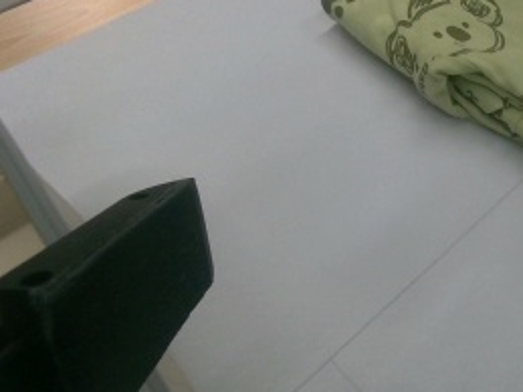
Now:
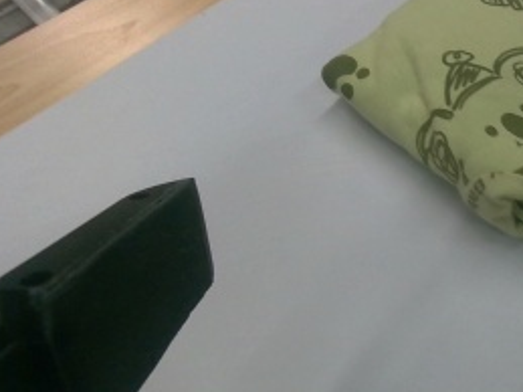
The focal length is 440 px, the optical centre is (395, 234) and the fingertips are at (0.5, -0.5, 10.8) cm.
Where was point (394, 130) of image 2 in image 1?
[371, 39]
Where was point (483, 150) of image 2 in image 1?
[430, 45]
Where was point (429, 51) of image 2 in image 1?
out of view
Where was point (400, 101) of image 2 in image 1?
[376, 18]
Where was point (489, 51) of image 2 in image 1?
out of view
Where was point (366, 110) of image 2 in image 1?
[352, 26]
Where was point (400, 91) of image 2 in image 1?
[377, 11]
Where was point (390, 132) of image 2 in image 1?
[368, 42]
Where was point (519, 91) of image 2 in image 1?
[463, 14]
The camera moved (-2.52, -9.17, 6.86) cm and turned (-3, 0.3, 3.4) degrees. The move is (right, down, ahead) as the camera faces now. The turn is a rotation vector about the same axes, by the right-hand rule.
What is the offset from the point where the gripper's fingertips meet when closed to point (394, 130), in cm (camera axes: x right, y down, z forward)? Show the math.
In image 1: (371, 39)
Lens distortion: small
Corrected for the turn = (371, 39) rotated by (3, -0.3, -3.4) degrees = (356, 13)
Shift in y = 13 - 130 = -117 px
Pixels from centre = 13 - 234 = -221 px
Depth = (focal length * move down - pixels from centre * move ahead) / shift = (440 * (-9.17) - (-221) * 6.86) / (-117) = (-4034.8 - (-1516.06)) / (-117) = -2518.74 / (-117) = 21.5 cm
Right of the camera = (x - centre x) * depth / focal length = (394 - 395) * 21.5 / 440 = 0.0 cm
Down from the camera = (y - centre y) * depth / focal length = (130 - 234) * 21.5 / 440 = -5.1 cm
From the fingertips = (right, down, depth) - fingertips = (0.0, -5.1, 21.5) - (0.5, -0.5, 10.8) = (-0.5, -4.6, 10.7) cm
If I closed now, would that point be between the fingertips? no
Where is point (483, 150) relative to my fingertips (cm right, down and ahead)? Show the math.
In image 1: (430, 45)
Lens distortion: small
Corrected for the turn = (430, 45) rotated by (3, -0.3, -3.4) degrees = (416, 15)
Shift in y = 15 - 150 = -135 px
Pixels from centre = 15 - 234 = -219 px
Depth = (focal length * move down - pixels from centre * move ahead) / shift = (440 * (-9.17) - (-219) * 6.86) / (-135) = (-4034.8 - (-1502.34)) / (-135) = -2532.46 / (-135) = 18.8 cm
Right of the camera = (x - centre x) * depth / focal length = (483 - 395) * 18.8 / 440 = 3.8 cm
Down from the camera = (y - centre y) * depth / focal length = (150 - 234) * 18.8 / 440 = -3.6 cm
From the fingertips = (right, down, depth) - fingertips = (3.8, -3.6, 18.8) - (0.5, -0.5, 10.8) = (3.3, -3.1, 8.0) cm
If I closed now, would that point be between the fingertips? no
